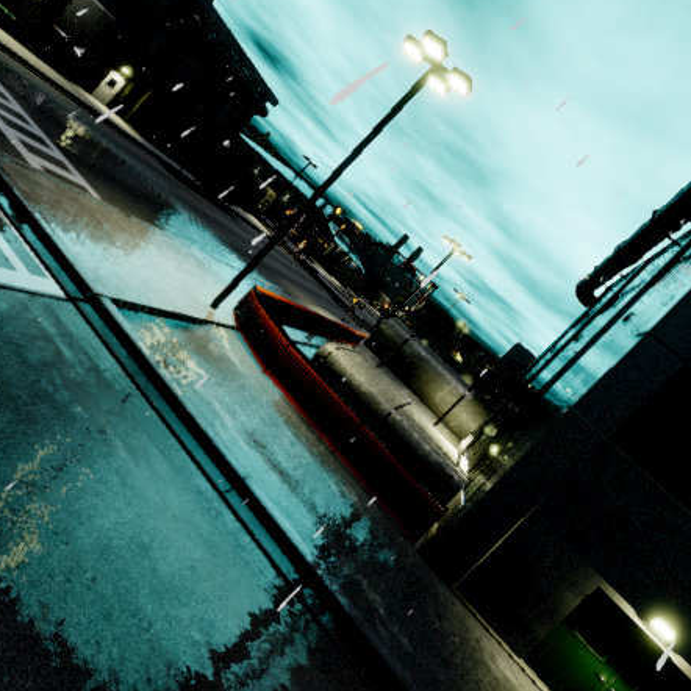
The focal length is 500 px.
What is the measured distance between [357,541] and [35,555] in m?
7.41

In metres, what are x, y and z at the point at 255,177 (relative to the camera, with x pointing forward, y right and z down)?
(61.67, -11.62, -21.66)

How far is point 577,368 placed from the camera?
716 inches

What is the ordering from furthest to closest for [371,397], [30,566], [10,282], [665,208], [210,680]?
[665,208] > [371,397] > [10,282] > [210,680] > [30,566]

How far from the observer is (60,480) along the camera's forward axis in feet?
19.0

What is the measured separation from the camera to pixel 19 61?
2348cm

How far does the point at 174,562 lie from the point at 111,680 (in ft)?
5.54

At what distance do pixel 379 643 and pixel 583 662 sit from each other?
23.2 feet

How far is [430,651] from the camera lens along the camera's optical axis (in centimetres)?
1026

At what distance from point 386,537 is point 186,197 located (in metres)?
26.6

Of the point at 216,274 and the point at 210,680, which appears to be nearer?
the point at 210,680

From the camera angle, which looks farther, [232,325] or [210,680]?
[232,325]

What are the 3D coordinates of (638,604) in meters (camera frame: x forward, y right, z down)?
(11.97, 6.42, 5.61)

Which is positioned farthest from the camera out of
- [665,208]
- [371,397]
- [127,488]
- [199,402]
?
[665,208]

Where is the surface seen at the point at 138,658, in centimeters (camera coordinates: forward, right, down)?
(499, -197, 291)

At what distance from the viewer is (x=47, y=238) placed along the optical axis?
9826mm

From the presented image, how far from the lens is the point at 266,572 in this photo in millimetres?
7608

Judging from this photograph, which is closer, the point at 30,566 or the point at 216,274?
the point at 30,566

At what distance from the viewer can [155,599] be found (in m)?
5.65

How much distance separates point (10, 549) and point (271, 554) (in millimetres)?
3948

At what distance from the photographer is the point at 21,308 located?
7.70m

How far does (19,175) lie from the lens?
1110cm

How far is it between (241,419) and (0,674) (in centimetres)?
763
